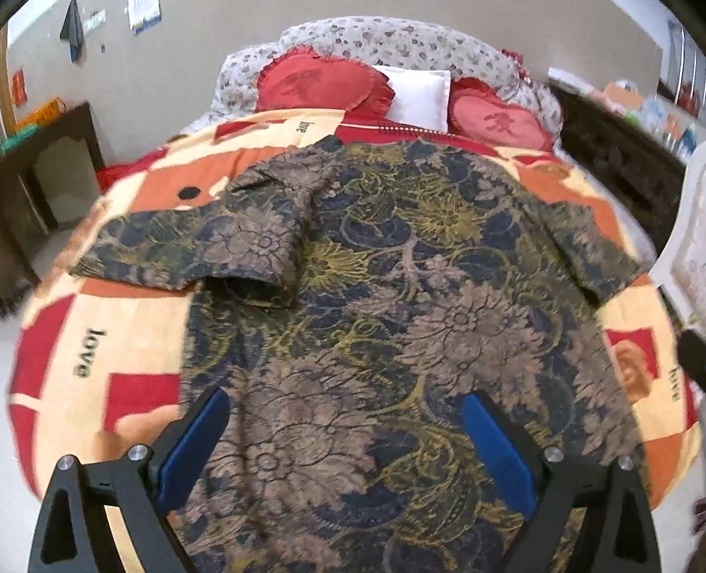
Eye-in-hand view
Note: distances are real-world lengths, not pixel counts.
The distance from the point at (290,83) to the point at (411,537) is 97 centimeters.
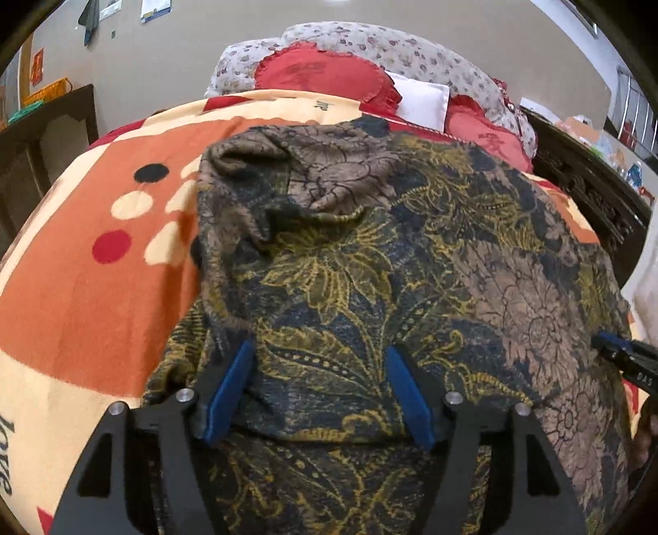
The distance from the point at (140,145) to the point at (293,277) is 24 centimeters.
